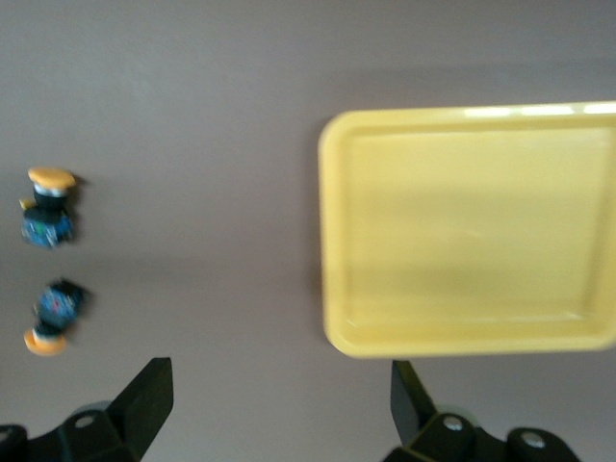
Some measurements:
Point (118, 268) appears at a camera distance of 43 centimetres.
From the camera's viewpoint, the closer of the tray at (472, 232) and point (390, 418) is the tray at (472, 232).
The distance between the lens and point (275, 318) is 44 centimetres.
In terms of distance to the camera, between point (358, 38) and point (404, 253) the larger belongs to point (404, 253).
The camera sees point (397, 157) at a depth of 39 centimetres.
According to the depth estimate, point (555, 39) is 36 centimetres from the camera.
